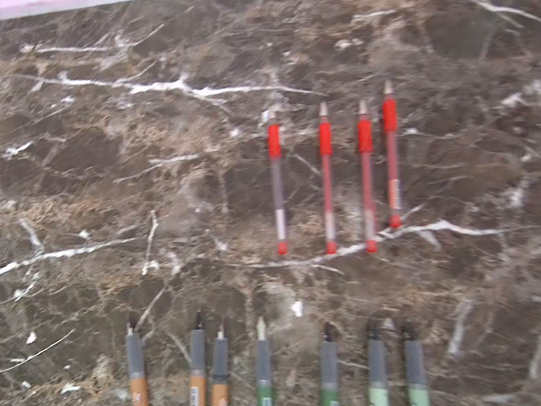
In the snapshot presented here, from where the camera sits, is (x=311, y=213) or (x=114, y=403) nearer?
(x=114, y=403)

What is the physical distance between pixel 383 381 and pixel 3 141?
39.4cm

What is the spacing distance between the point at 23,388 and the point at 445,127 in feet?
1.361

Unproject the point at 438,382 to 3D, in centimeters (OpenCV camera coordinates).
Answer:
(11.7, 12.2, 27.0)

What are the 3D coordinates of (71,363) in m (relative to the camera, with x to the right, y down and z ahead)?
(-0.157, 0.119, 0.247)

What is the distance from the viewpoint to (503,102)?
36.8cm

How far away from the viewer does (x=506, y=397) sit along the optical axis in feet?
0.888

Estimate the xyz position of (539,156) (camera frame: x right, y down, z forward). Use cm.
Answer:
(22.4, -3.5, 34.8)

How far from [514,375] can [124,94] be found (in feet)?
1.296

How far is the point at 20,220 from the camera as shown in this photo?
0.287 m

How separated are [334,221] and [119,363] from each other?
206 mm

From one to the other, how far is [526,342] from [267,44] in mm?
327

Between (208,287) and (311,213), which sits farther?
(311,213)

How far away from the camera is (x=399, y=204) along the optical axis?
1.027 feet

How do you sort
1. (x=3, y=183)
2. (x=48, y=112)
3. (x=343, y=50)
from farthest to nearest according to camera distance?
(x=343, y=50) → (x=48, y=112) → (x=3, y=183)

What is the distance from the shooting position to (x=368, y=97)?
14.28 inches

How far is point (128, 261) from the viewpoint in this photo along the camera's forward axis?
28.1 centimetres

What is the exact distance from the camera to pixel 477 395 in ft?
0.883

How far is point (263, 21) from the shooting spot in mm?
393

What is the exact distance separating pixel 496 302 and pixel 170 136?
0.975 ft

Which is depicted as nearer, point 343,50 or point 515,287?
point 515,287

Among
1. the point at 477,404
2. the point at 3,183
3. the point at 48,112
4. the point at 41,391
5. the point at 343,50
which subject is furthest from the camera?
the point at 343,50

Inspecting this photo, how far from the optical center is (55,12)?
0.386 metres
